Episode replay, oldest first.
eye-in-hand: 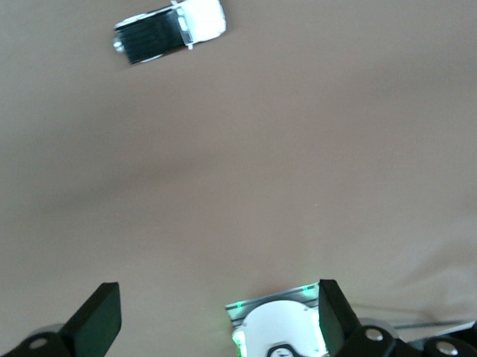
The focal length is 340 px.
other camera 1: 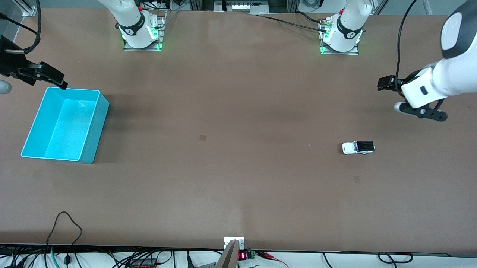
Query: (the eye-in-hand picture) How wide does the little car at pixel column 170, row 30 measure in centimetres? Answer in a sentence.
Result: Side to side, the width of the little car at pixel column 170, row 30 is about 5.1 cm.
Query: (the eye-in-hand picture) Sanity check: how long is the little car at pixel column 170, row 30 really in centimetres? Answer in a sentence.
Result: The longest measurement of the little car at pixel column 170, row 30 is around 14.0 cm.
